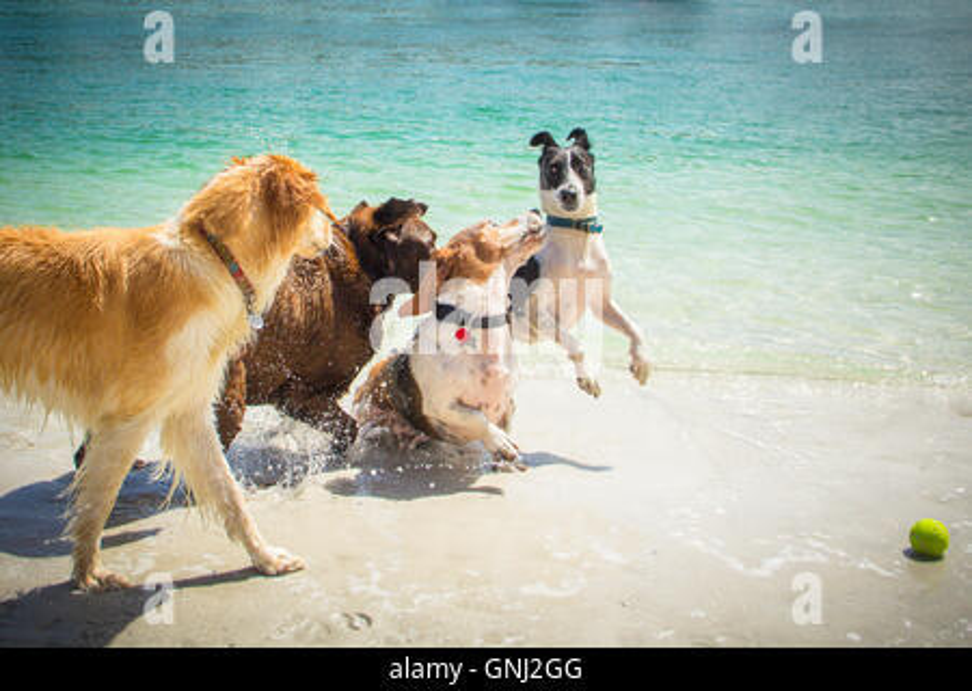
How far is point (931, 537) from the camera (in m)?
3.559
